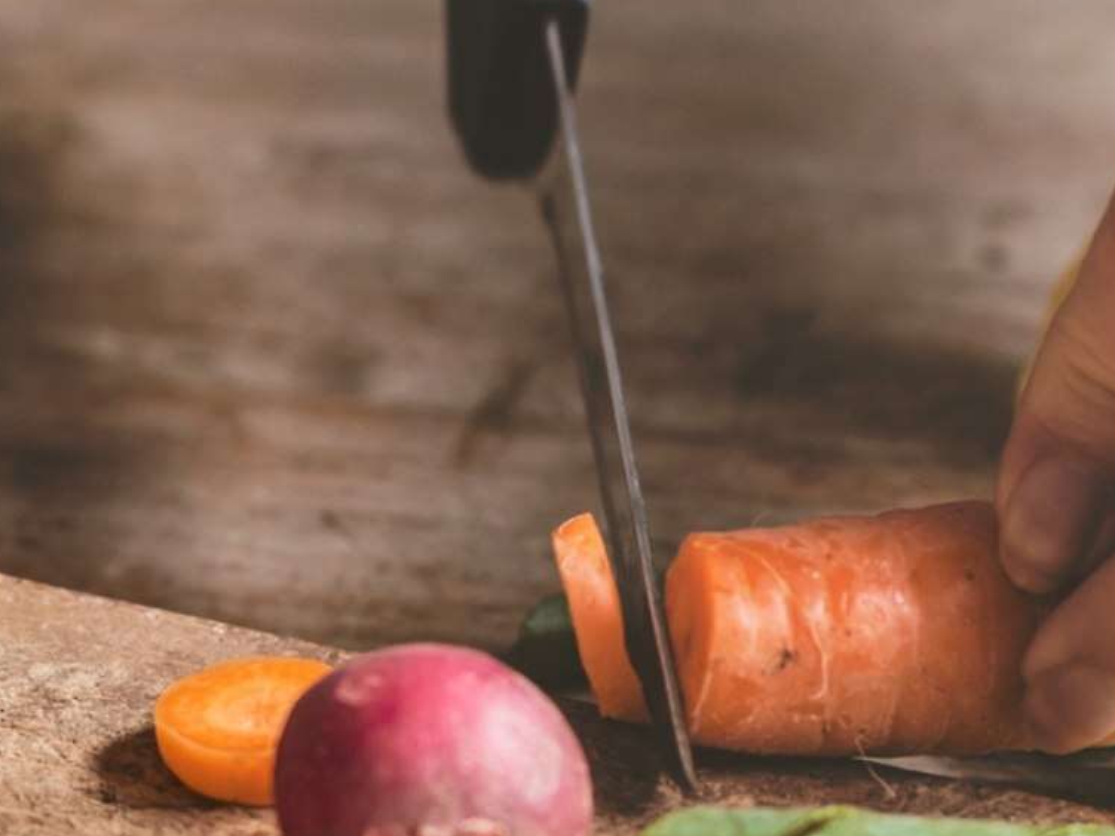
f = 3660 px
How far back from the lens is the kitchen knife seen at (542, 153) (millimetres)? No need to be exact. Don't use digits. four hundred eighty millimetres
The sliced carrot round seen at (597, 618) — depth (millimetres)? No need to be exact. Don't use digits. four hundred forty-six millimetres
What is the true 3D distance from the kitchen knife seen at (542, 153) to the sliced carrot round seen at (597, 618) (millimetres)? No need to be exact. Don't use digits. seventy millimetres
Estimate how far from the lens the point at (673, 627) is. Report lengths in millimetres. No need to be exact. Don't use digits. four hundred forty-nine millimetres
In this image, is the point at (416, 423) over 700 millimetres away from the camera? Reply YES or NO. NO
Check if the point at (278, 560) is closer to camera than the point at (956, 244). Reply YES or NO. YES
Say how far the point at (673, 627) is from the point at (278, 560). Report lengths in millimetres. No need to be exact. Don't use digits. seventy-three millimetres
